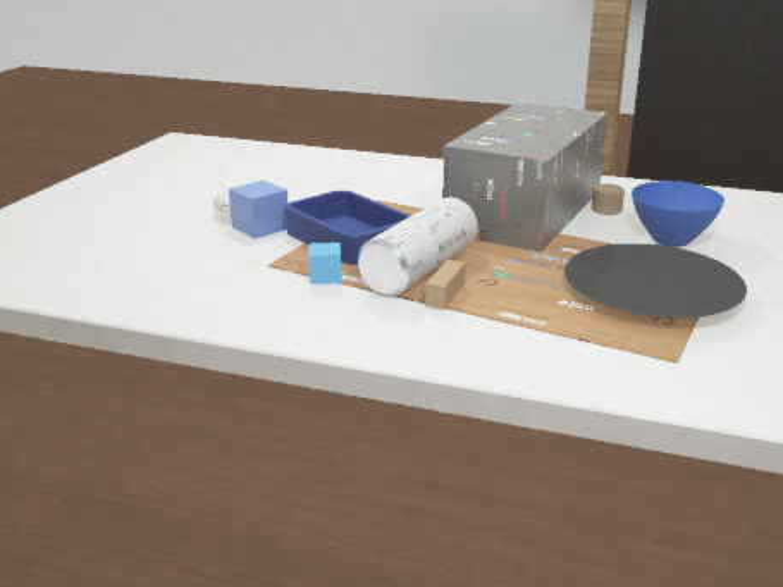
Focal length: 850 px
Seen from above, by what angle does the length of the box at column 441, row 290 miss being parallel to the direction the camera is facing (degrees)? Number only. 23
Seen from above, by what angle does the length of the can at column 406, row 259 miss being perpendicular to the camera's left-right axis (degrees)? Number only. 33
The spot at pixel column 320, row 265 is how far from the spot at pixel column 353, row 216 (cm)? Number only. 16
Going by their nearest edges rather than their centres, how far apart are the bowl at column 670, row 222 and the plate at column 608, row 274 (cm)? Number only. 2
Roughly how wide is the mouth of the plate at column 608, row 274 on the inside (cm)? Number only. 15
